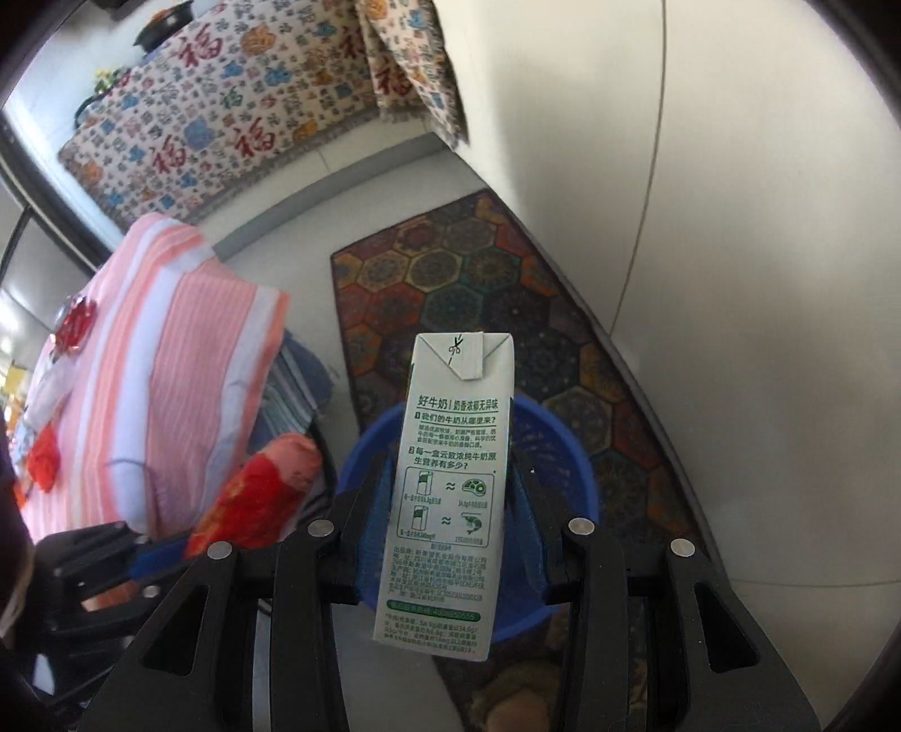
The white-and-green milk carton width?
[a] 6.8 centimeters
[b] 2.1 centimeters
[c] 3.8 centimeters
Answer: c
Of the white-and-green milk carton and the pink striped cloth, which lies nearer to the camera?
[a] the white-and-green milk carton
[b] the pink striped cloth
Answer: a
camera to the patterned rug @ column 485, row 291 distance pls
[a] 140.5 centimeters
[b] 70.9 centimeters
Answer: b
